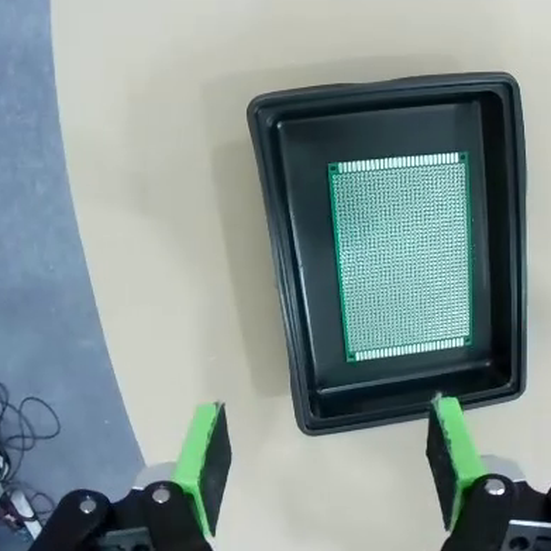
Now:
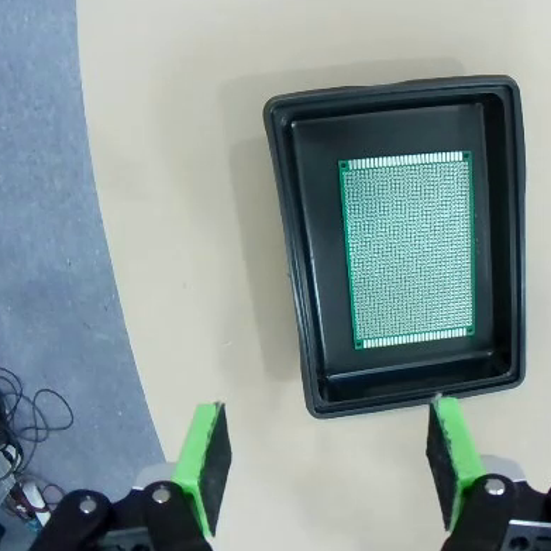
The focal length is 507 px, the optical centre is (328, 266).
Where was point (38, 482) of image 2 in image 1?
[26, 491]
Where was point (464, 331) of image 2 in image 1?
[461, 341]
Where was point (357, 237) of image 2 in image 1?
[348, 244]
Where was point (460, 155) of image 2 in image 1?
[456, 157]
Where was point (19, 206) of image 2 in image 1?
[1, 212]
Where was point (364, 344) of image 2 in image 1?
[356, 356]
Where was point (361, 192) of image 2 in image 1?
[352, 196]
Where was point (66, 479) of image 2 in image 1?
[54, 488]
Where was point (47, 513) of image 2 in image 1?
[35, 522]
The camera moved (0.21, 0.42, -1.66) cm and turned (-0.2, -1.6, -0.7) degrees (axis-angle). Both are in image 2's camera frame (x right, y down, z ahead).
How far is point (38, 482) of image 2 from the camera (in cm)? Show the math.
Match in image 1: (26, 491)
Lens distortion: too large to triangulate
Estimated depth ≈ 138.1 cm
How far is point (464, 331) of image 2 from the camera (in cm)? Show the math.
Match in image 1: (461, 341)
Lens distortion: small
Corrected for the turn = (461, 341) rotated by (0.2, 1.6, 0.7) degrees = (475, 341)
Parallax in x = 475 − 464 = 11 px
Pixels from centre = 475 − 328 = 147 px
Depth = (focal length × move right − pixels from centre × move ahead) / parallax = (507 × 0.21 − 147 × (-1.66)) / 11 = (106.47 − (-244.02)) / 11 = 350.49 / 11 = 31.9 cm
